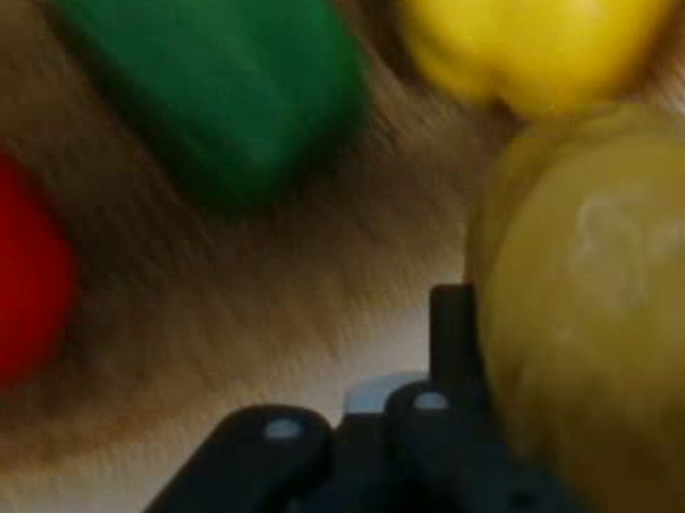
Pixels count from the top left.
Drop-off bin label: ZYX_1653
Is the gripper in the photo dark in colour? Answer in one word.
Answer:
Yes
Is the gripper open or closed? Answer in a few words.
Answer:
It looks partly open
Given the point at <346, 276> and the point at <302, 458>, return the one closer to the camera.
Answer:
point at <302, 458>
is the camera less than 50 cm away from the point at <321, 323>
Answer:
Yes.
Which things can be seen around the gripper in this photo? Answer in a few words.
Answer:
Green, red, yellow and yellow-brown objects
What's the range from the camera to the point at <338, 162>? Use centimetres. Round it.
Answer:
38
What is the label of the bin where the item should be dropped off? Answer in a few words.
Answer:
ZYX_1653
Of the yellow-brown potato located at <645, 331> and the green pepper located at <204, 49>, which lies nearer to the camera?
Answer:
yellow-brown potato
